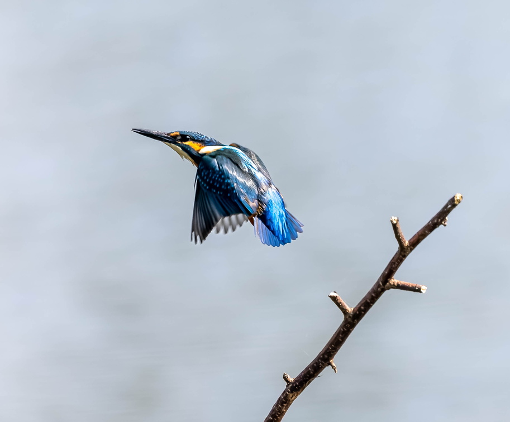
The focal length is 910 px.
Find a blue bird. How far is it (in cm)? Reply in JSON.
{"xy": [230, 189], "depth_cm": 72.0}
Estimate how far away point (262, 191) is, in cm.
72.9
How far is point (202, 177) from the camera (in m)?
0.740
